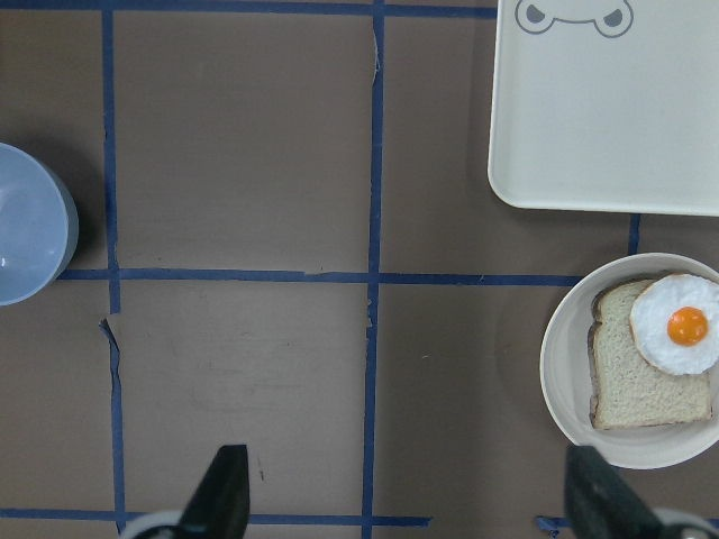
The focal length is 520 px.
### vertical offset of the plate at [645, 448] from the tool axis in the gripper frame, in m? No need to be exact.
down: 0.14 metres

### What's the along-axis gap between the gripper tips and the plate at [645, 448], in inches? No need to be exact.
12 inches

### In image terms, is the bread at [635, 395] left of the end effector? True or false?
false

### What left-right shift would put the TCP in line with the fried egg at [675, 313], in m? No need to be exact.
right: 0.26 metres

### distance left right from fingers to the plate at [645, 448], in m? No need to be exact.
right: 0.25 metres

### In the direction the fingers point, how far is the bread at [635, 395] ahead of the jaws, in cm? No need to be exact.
31 centimetres

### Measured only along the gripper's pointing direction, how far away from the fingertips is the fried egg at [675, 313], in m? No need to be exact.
0.30 metres

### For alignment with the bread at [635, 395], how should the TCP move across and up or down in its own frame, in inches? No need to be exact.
right: 9 inches; down: 4 inches

